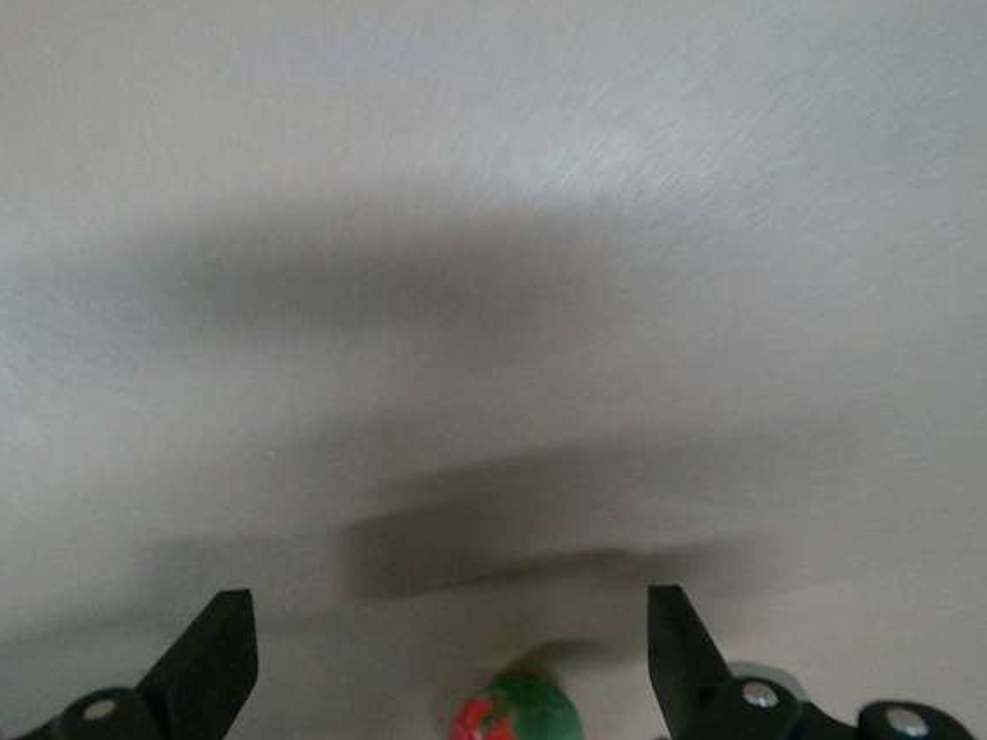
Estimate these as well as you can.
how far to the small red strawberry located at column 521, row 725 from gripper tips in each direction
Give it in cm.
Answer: right: 1.6 cm / down: 2.4 cm / back: 1.3 cm
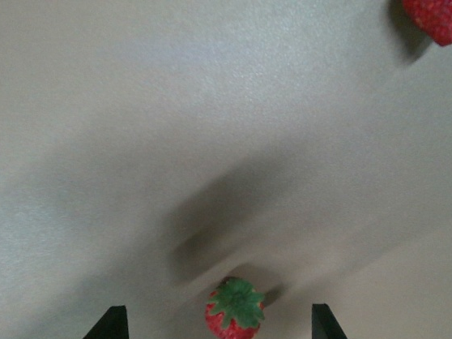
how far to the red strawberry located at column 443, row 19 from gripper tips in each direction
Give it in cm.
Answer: right: 9.5 cm / up: 13.6 cm / back: 2.0 cm
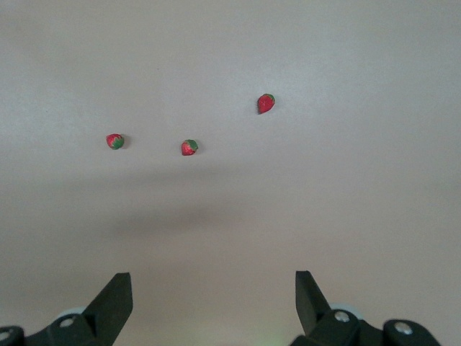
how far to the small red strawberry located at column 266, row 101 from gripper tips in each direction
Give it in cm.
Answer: right: 8.2 cm / up: 15.7 cm / forward: 40.3 cm
